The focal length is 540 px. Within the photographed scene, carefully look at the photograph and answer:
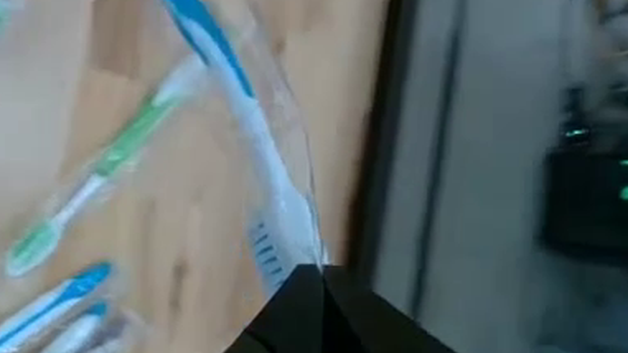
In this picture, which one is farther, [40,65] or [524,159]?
[524,159]

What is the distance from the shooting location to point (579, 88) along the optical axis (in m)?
2.997

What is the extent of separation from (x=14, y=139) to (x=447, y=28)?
6.715ft

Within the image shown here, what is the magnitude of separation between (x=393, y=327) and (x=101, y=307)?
24.4 cm

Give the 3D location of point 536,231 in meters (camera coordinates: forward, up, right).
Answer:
(2.759, -0.279, 1.104)

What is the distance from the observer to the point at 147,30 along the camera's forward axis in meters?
0.294

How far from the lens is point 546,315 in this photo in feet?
9.268

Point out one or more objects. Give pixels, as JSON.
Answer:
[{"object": "blue-and-white toothbrush", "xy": [241, 104]}]

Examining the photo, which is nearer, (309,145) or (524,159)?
(309,145)

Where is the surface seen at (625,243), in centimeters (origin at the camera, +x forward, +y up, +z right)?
(251.4, -30.4, 139.8)

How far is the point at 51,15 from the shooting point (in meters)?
0.257

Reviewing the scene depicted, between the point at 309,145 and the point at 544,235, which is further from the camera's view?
the point at 544,235

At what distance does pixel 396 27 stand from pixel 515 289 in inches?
97.73

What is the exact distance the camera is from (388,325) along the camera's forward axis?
0.077 m

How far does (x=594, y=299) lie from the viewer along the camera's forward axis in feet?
9.500

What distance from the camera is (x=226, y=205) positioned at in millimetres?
339

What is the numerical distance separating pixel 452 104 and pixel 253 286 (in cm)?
192.9

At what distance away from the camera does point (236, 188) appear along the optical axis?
13.56 inches
